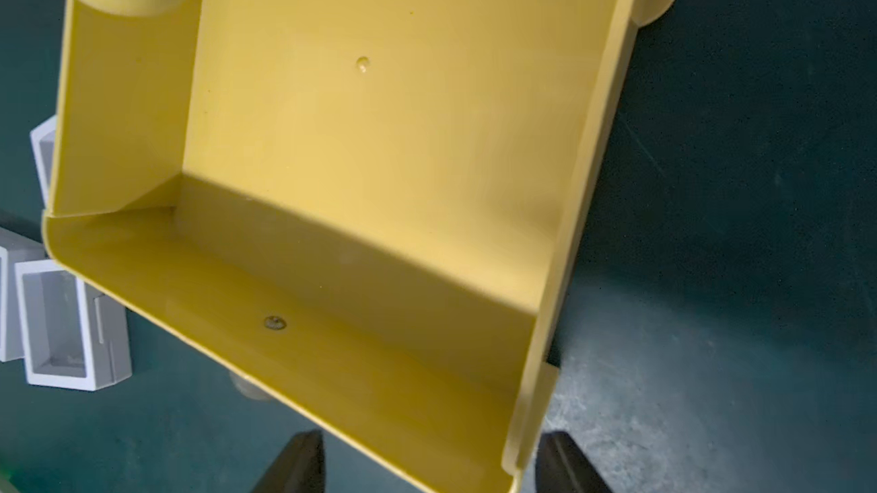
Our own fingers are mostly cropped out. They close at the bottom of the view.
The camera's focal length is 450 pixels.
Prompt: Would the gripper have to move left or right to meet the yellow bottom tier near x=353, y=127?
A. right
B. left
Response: B

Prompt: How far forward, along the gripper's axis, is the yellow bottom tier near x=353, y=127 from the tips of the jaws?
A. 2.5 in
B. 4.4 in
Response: B

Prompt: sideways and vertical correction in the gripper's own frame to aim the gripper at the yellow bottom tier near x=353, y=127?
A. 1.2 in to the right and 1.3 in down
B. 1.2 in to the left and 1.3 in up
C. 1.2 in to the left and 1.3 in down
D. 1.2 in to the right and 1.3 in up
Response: B

